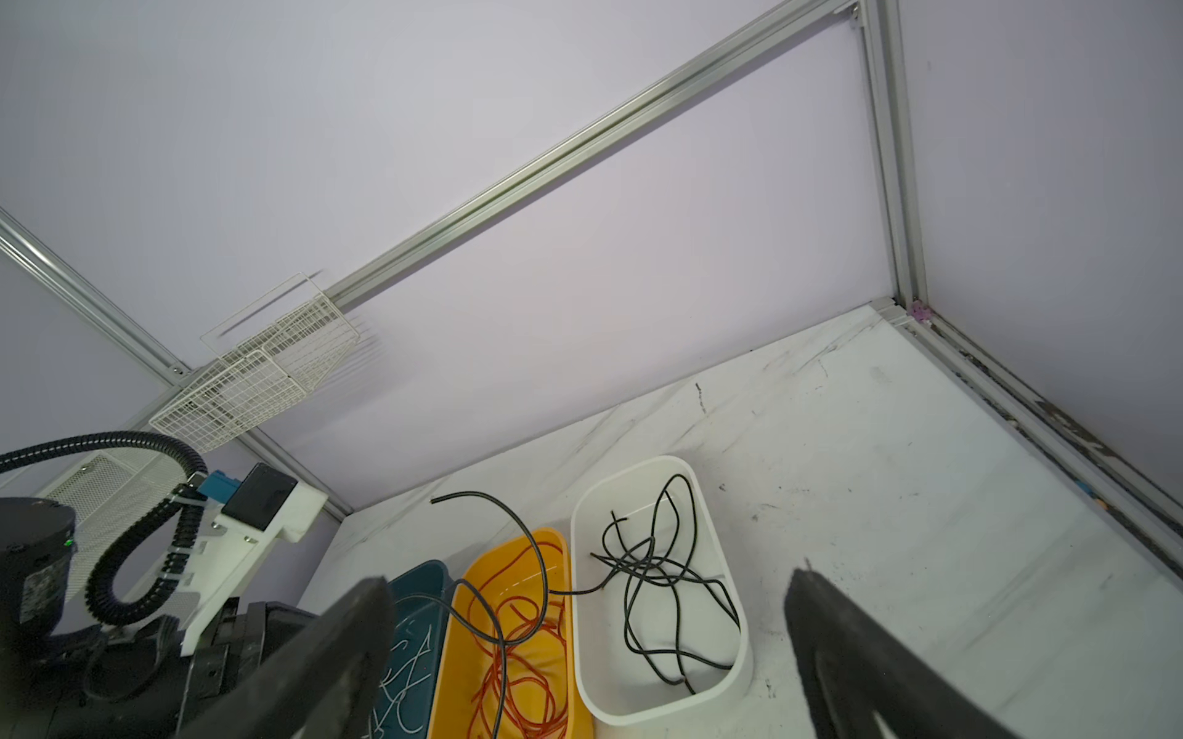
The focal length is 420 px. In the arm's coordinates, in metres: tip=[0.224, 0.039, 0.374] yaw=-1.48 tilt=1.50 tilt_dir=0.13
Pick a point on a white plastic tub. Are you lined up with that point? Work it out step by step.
White plastic tub: pixel (626, 694)
Going straight down, the gripper lands: below the picture
Gap right in the picture ≈ -0.146 m
Gap up in the picture ≈ 0.129 m
Picture right, in the arm's axes = (cos(yaw), sin(yaw)) = (cos(-1.48), sin(-1.48)) = (0.091, -0.996)
Picture up, in the arm's axes = (-sin(yaw), cos(yaw)) = (0.996, 0.091)
Move = gap right · picture right + gap up · picture up = -0.146 · (0.091, -0.996) + 0.129 · (0.996, 0.091) = (0.115, 0.157) m
Goal = tip + move = (0.224, 0.039) + (0.115, 0.157) = (0.339, 0.196) m
Length of the move = √(0.115² + 0.157²) = 0.195 m
Lined up (within 0.02 m)? 0.195 ≥ 0.02, so no
